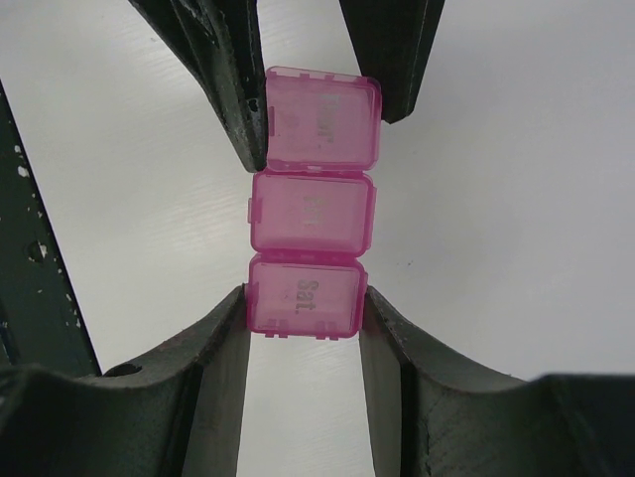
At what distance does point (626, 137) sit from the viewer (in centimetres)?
30.2

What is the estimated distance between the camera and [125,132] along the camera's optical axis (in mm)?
308

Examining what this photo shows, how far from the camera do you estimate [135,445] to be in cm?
5.6

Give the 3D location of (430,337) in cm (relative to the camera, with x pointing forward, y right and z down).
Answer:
(9.6, 2.8, 2.4)

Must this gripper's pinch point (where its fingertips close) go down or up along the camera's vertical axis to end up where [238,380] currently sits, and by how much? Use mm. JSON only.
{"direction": "down", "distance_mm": 21}

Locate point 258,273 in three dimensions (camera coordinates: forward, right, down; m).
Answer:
(0.129, -0.019, 0.011)

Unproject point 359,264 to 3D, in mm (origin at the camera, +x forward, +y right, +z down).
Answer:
(131, 14, 8)

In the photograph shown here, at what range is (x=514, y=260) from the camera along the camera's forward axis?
31.0 centimetres

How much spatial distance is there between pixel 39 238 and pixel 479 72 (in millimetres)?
377

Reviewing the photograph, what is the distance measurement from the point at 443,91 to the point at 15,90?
340 mm

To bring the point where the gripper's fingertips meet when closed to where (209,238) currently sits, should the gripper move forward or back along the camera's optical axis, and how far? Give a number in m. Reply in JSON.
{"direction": "forward", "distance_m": 0.164}

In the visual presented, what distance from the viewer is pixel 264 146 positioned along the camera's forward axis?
10.6 centimetres

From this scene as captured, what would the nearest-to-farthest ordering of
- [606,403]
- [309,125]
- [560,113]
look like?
1. [606,403]
2. [309,125]
3. [560,113]

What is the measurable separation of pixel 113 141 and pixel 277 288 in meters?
0.253

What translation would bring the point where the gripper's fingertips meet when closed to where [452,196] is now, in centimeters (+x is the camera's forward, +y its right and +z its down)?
(15.8, 11.1, -5.6)

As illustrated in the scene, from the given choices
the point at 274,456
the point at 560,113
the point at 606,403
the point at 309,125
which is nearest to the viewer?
the point at 606,403

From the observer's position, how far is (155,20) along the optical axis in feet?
0.327

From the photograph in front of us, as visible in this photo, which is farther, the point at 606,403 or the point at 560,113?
the point at 560,113

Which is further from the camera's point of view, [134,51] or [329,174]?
[134,51]

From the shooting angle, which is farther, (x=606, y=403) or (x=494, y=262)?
(x=494, y=262)

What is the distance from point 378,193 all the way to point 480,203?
0.268ft

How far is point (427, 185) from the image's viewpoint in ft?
1.007

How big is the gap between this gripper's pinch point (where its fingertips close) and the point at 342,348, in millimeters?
182

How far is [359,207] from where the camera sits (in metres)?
0.125

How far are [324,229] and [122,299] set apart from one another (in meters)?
0.257

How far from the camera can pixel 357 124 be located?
0.120 meters

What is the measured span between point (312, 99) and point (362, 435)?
29.1 cm
